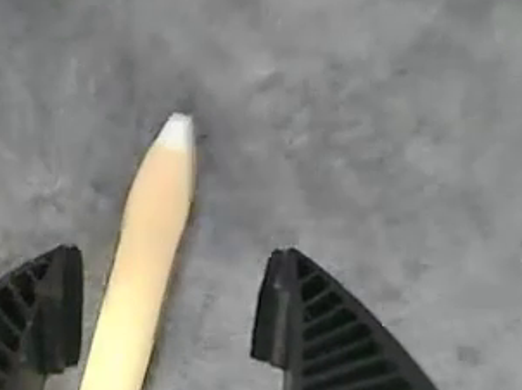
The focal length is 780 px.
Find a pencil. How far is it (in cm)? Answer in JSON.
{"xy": [149, 233], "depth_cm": 14.9}
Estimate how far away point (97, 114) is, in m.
0.157
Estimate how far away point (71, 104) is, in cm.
15.7
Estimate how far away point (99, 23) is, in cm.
15.6
